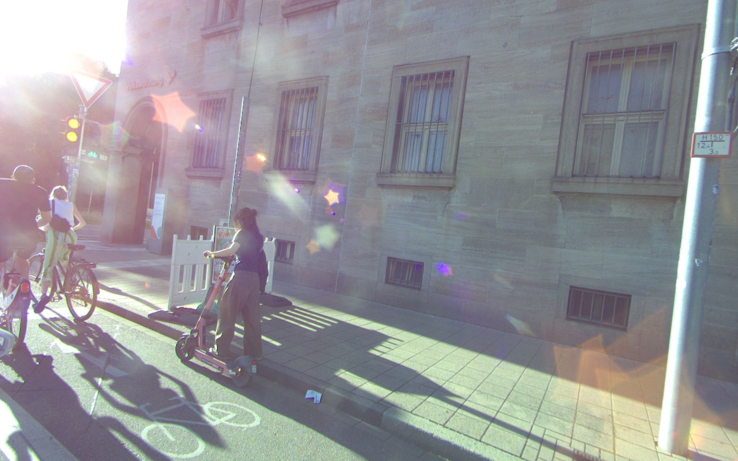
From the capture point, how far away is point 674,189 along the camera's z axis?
17.6ft

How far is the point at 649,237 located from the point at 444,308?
3.35m

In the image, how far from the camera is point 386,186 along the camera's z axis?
7795 millimetres

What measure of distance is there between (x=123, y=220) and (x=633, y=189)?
50.2 feet

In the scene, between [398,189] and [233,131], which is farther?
[233,131]

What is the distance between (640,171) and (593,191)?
0.86 meters

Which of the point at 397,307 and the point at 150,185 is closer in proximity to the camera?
the point at 397,307

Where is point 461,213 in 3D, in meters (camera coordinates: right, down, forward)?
(1.68, -0.49, 7.03)

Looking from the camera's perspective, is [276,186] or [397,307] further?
[276,186]

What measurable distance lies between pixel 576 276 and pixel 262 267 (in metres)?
4.83

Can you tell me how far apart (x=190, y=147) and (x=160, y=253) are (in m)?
3.19

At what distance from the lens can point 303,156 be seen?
9.23 m

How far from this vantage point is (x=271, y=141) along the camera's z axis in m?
9.61

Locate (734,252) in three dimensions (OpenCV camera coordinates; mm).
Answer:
(4810, 157, 5011)

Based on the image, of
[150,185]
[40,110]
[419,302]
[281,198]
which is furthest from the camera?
[40,110]

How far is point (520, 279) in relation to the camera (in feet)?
21.1

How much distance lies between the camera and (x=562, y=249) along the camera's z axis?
20.1ft

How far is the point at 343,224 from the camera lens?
8.40 metres

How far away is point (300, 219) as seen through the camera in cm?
905

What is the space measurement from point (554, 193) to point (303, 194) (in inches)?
213

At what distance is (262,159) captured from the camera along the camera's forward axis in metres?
9.81

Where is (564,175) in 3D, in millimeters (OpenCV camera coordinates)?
(3145, -1023, 6145)

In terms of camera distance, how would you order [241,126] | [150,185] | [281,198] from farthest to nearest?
[150,185] > [281,198] > [241,126]
